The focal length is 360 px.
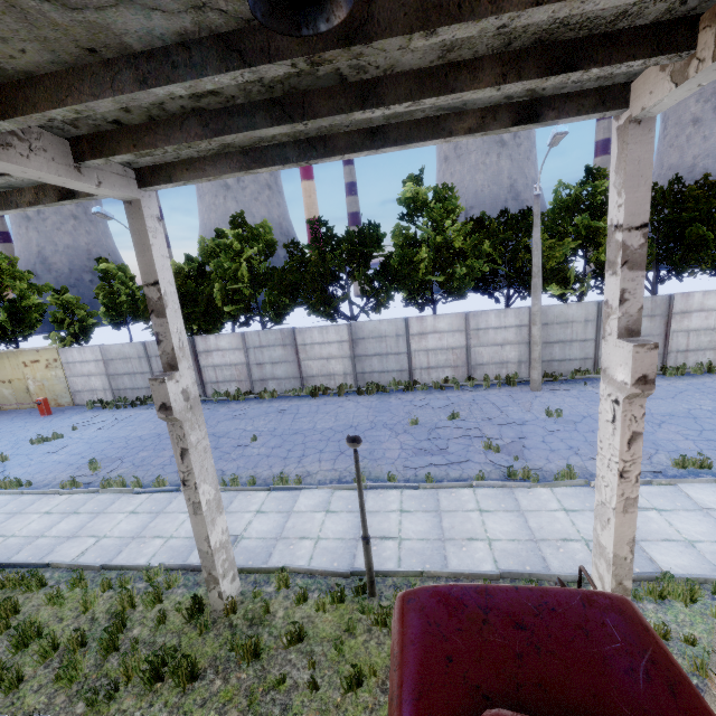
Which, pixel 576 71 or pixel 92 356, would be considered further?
pixel 92 356

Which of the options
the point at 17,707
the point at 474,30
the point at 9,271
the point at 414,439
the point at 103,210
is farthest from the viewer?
the point at 9,271

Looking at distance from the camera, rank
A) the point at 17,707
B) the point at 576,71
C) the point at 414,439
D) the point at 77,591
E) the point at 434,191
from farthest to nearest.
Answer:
the point at 434,191 > the point at 414,439 > the point at 77,591 > the point at 17,707 > the point at 576,71

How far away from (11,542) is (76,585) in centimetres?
376

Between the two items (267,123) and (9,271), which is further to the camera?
(9,271)

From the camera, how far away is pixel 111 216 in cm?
1666

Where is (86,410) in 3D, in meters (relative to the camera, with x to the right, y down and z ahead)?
(-16.33, 3.13, 21.55)

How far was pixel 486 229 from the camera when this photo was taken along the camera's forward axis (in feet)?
68.2

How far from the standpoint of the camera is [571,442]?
38.9 ft

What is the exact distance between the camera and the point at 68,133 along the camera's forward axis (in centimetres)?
422

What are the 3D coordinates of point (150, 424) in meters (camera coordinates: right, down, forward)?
(-10.36, 3.32, 17.88)

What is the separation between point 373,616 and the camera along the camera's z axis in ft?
21.6

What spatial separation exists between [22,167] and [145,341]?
1907 cm

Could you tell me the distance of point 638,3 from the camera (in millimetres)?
3072

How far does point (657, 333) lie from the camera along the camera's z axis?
55.8ft

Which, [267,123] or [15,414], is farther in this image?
[15,414]

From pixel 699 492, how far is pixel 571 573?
15.7 feet

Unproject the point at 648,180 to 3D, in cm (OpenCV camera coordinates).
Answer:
(364, -222, 449)

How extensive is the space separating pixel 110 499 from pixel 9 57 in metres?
12.1

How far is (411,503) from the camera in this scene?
9.64 metres

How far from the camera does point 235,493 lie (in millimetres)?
11023

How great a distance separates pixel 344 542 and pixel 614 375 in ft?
22.0

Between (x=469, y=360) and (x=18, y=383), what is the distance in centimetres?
2786
